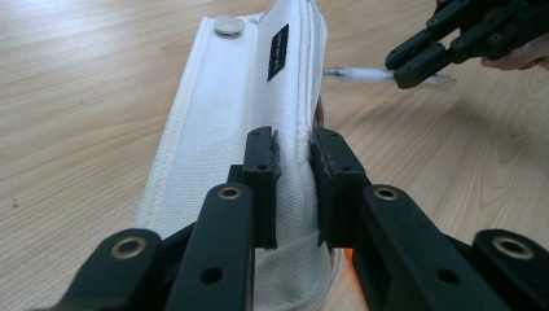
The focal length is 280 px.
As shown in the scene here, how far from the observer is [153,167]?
18.1cm

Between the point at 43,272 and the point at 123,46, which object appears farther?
the point at 123,46

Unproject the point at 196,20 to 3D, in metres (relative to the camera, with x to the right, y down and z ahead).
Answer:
(-0.080, -0.138, 0.285)

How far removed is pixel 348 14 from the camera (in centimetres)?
37.1

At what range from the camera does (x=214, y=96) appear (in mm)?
217

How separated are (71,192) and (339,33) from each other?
315mm

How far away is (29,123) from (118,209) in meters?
0.087

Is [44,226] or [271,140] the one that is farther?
[44,226]

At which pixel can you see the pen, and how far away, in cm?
(363, 75), 22.2 cm

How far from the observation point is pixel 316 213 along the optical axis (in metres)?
0.099

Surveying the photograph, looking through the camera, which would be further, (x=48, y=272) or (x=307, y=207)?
(x=48, y=272)

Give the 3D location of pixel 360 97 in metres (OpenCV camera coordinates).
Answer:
(0.085, -0.057, 0.278)

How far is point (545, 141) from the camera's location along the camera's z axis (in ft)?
1.032

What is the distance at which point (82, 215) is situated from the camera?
6.24 inches

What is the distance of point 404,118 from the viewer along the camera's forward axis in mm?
277

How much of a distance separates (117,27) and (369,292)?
11.27 inches

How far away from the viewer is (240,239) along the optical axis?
0.198ft

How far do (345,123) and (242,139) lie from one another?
0.103m
